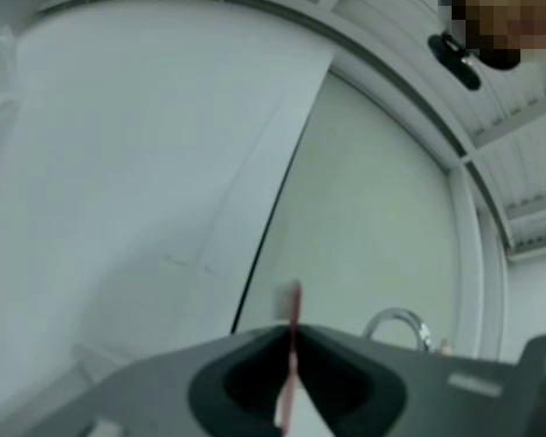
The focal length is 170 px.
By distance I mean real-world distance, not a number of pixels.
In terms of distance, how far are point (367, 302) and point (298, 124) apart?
64.1 centimetres

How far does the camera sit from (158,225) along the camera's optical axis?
290mm

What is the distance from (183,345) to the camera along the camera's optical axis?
234 millimetres

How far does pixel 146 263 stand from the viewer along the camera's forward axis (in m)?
0.262

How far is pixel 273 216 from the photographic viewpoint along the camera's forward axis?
536mm

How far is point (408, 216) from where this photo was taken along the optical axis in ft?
2.590

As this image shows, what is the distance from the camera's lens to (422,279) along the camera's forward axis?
68.7 cm

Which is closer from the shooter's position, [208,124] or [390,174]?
[208,124]

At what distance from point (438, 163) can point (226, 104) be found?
6.543 feet

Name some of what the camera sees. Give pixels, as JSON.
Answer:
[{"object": "pink handle", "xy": [293, 331]}]

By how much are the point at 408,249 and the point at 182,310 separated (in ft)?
3.059

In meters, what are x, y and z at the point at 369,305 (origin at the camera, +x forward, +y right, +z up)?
(0.538, 0.354, -0.318)

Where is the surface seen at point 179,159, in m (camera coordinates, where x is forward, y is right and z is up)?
(0.340, -0.191, 0.124)

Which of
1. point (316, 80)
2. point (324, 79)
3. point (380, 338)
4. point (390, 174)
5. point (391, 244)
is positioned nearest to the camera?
point (380, 338)

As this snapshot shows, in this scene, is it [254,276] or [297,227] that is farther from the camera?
[297,227]

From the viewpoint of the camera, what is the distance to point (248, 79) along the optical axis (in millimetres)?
489

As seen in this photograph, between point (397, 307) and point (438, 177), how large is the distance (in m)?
1.355

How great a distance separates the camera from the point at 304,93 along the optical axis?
549mm
